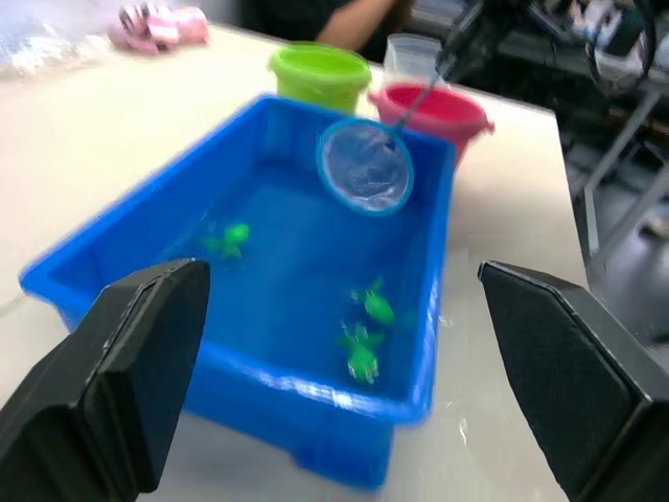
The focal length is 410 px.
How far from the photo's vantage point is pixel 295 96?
0.455 meters

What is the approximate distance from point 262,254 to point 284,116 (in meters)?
0.150

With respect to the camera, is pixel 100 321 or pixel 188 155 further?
pixel 188 155

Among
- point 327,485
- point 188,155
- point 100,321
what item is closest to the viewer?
point 100,321

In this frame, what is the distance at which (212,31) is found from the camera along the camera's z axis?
0.857m

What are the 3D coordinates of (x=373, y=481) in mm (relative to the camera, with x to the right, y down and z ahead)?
(22, 117, 205)

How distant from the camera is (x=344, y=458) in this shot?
199 millimetres

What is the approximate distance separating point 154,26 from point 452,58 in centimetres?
56.5

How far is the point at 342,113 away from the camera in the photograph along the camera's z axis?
14.83 inches

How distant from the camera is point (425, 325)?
0.680 ft

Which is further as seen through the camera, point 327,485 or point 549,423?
point 327,485

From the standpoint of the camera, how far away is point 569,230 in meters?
0.447

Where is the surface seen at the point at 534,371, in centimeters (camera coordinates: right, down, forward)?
(3.8, 2.3, 7.6)

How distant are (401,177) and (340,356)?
0.144 m

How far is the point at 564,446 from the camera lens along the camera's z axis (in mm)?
68

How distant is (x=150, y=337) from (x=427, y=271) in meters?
0.196

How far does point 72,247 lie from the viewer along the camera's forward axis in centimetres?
20.4

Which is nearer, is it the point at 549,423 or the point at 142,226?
the point at 549,423

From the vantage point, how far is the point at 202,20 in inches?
29.62

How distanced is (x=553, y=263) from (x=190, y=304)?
0.394m

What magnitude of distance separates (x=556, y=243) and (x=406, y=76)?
0.262 metres

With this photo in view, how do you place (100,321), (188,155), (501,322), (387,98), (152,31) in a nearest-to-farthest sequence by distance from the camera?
(100,321), (501,322), (188,155), (387,98), (152,31)

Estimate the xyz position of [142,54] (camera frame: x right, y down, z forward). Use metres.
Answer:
(-0.331, -0.344, 0.713)
